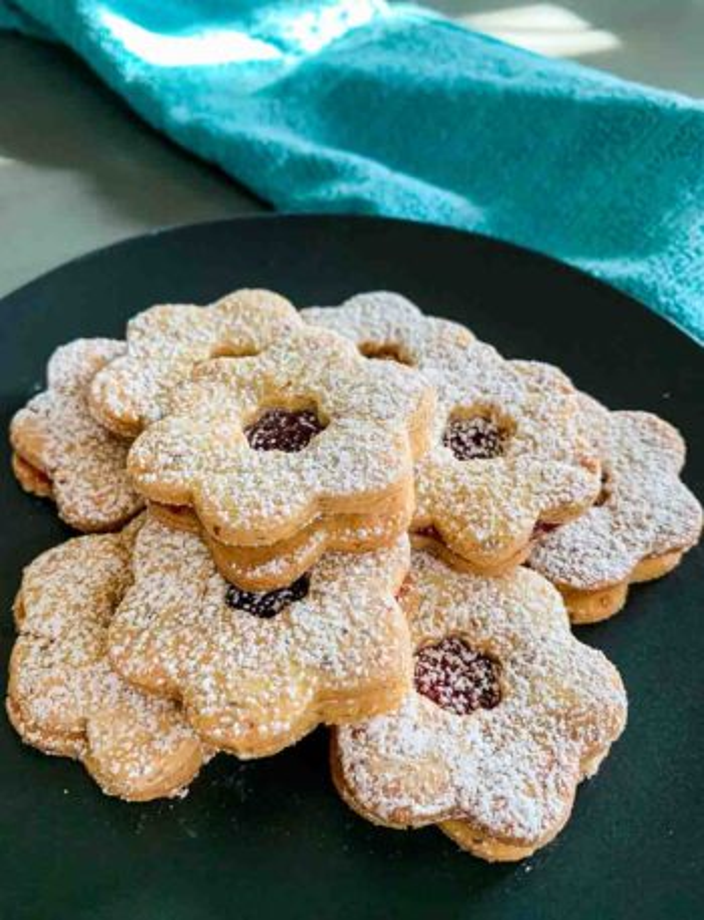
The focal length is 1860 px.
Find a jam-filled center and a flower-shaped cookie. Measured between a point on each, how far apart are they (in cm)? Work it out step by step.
Jam-filled center: at (457, 677), depth ≈ 36.8 cm
Flower-shaped cookie: at (485, 715), depth ≈ 35.9 cm
Offset across the image ≈ 0.8 cm
Depth offset = 36.8 - 35.9 = 0.9 cm
Straight-line distance = √(offset across the image² + depth offset²) = √(0.8² + 0.9²) = 1.2 cm
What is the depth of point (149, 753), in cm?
35.1
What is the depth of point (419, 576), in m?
0.378
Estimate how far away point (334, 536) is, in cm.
36.2
